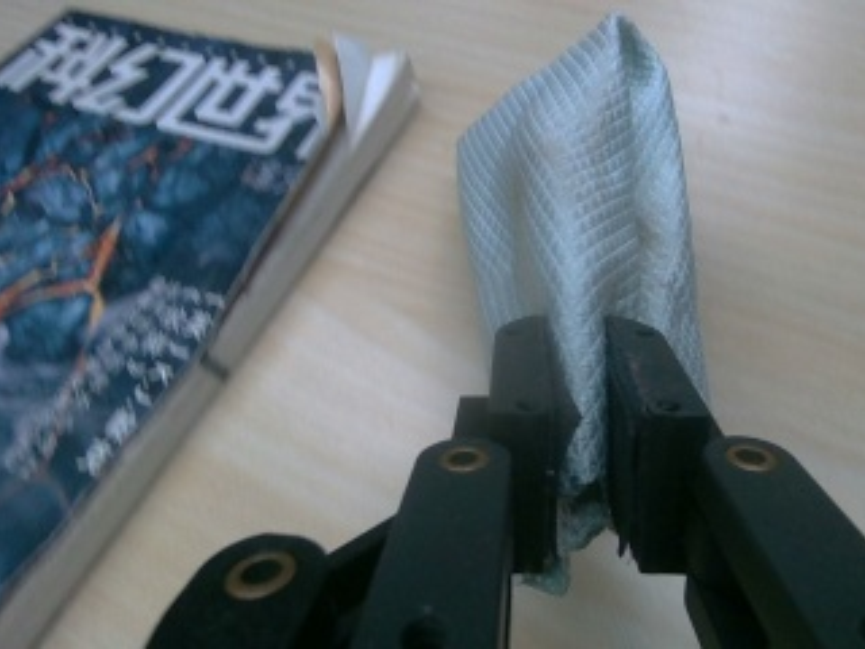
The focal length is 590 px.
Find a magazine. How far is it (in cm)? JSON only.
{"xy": [112, 217], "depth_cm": 19.6}
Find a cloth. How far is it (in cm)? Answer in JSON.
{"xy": [585, 204], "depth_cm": 10.6}
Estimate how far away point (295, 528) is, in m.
0.150
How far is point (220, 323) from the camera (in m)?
0.170
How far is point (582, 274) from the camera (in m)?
0.101
